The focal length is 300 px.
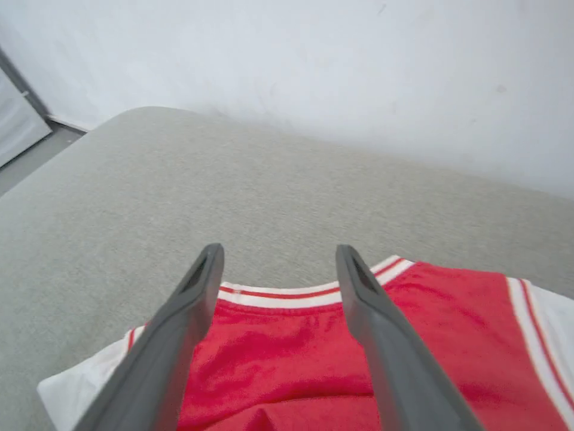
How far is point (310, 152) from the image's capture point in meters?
0.395

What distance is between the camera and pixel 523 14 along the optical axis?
0.294m

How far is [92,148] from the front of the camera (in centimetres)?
47.6

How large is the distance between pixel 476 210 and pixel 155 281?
0.316 m

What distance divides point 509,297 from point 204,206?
0.294 m

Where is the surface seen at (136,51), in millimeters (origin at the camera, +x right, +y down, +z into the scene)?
(-346, -374, 655)

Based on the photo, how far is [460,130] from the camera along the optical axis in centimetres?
41.3

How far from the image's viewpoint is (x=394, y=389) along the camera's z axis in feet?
0.205

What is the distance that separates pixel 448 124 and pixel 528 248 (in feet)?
0.736

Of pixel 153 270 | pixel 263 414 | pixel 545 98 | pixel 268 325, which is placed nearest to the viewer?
pixel 263 414

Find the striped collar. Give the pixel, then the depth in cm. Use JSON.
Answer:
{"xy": [281, 295], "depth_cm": 24.4}

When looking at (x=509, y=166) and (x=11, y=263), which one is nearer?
(x=11, y=263)

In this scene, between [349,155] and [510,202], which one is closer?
[510,202]

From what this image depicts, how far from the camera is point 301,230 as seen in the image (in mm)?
293

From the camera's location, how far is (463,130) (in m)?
0.412

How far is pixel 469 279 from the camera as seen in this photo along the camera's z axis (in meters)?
0.239

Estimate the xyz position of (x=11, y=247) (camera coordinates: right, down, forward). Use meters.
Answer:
(-0.334, 0.039, 0.339)

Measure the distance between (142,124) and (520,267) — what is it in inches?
22.34
